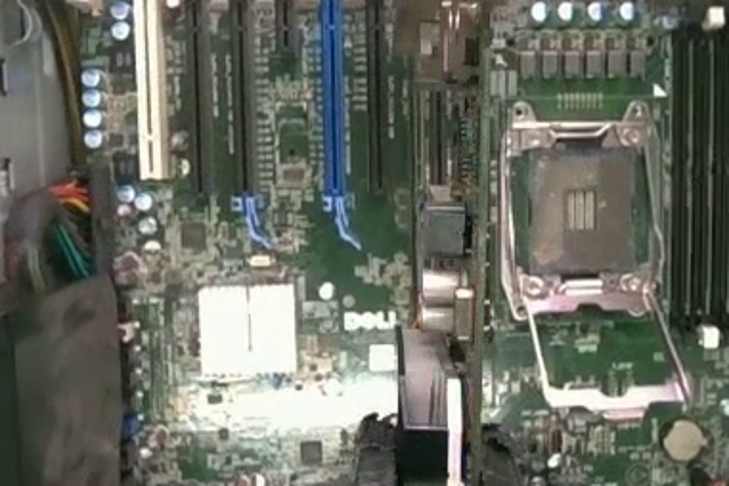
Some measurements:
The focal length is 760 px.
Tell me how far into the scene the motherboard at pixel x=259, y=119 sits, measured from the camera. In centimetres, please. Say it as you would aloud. Thirty-five centimetres.
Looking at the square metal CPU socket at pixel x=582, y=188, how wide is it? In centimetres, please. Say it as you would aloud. Five centimetres.
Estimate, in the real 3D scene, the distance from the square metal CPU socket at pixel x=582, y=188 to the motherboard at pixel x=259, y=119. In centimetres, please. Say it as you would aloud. Fifteen centimetres.
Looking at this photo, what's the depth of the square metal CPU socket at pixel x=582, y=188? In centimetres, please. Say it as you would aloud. Thirty-six centimetres.
